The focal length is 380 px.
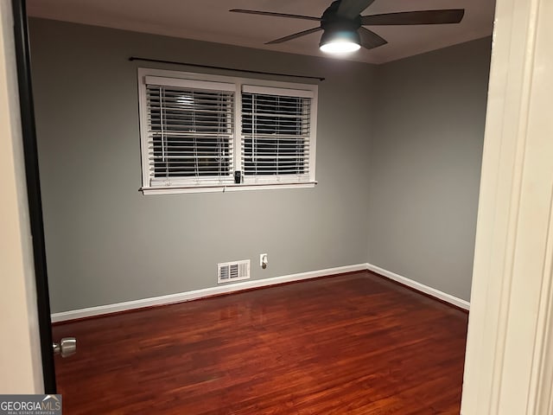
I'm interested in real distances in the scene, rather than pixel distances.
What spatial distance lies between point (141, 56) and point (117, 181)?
109 cm

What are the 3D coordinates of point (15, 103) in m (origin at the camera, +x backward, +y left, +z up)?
(-0.52, 0.35, 0.14)

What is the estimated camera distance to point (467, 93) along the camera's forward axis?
352 centimetres

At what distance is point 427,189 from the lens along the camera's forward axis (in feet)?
13.1

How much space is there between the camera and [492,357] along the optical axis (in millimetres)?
704

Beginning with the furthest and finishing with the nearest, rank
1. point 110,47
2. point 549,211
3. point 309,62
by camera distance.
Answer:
point 309,62
point 110,47
point 549,211

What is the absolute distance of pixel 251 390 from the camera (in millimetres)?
2441

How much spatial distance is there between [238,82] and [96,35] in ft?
4.16

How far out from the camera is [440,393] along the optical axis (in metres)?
2.44

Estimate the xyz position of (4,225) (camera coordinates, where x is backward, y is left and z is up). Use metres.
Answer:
(-0.51, 0.36, -0.02)

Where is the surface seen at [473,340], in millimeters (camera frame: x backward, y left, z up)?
(-750, -383, -258)

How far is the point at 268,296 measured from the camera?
4.00 meters

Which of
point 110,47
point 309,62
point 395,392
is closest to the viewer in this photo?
point 395,392

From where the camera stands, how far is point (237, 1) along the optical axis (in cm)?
272

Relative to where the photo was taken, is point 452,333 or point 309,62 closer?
point 452,333

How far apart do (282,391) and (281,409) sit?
177 millimetres

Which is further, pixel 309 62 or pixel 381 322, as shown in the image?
pixel 309 62

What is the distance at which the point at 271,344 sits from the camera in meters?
3.02

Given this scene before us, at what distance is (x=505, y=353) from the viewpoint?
0.68 meters

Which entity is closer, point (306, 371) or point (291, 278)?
point (306, 371)

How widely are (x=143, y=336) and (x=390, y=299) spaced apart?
241 centimetres

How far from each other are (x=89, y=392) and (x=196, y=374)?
66 cm

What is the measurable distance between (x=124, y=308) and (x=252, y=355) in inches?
55.6
